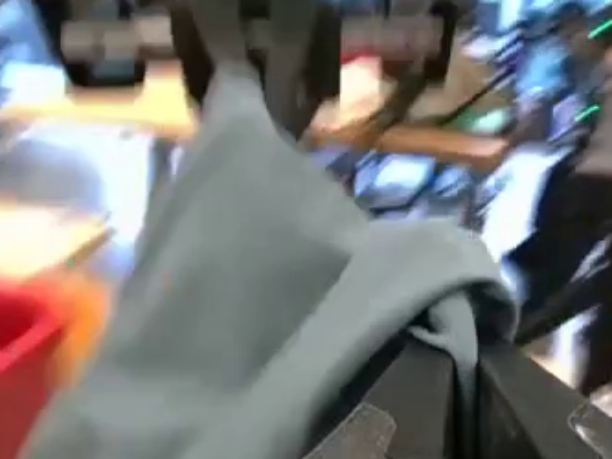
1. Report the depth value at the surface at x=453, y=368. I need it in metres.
Approximately 0.084 m.
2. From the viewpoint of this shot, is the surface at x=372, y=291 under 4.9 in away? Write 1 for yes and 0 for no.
1
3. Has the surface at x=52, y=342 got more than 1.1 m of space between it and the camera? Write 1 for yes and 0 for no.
0
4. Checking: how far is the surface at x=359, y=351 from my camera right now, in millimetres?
Roughly 93 mm from the viewpoint.
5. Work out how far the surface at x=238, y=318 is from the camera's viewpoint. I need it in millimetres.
I'd estimate 132 mm.
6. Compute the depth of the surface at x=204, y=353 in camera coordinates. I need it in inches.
Estimated at 5.2 in.
